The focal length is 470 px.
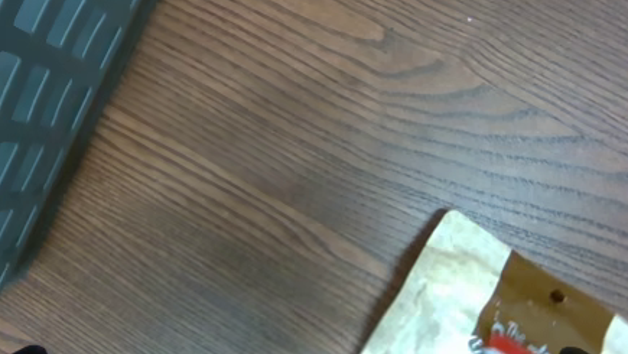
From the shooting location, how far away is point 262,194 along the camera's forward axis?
0.292m

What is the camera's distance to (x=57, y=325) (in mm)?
296

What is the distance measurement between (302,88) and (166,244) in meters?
0.130

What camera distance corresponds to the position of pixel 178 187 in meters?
0.295

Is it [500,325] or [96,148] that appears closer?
[500,325]

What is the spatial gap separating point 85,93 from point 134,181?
0.224ft

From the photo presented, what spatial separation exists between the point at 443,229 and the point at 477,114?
71mm

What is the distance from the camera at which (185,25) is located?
0.981 feet

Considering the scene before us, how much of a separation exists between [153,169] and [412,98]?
16.7cm

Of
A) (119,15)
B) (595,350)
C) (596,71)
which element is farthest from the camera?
(596,71)

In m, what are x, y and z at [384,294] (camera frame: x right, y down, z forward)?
(0.043, 0.072, 0.286)

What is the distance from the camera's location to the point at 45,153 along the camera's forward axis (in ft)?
0.771

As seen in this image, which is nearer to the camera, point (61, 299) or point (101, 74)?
point (101, 74)

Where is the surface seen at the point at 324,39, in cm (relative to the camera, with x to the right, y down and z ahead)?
(0.6, -8.4, 29.4)

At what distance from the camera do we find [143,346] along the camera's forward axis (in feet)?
0.958

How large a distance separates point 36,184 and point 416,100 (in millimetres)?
219

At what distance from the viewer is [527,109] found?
28.6cm

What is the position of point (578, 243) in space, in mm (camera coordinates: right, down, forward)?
(157, 40, 281)

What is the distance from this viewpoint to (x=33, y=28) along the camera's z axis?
18.5 centimetres

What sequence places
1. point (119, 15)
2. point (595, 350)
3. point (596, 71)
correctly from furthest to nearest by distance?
point (596, 71) > point (595, 350) > point (119, 15)

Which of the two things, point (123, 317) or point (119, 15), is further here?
point (123, 317)

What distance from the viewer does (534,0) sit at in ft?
0.948

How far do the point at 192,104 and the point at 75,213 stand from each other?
0.342ft
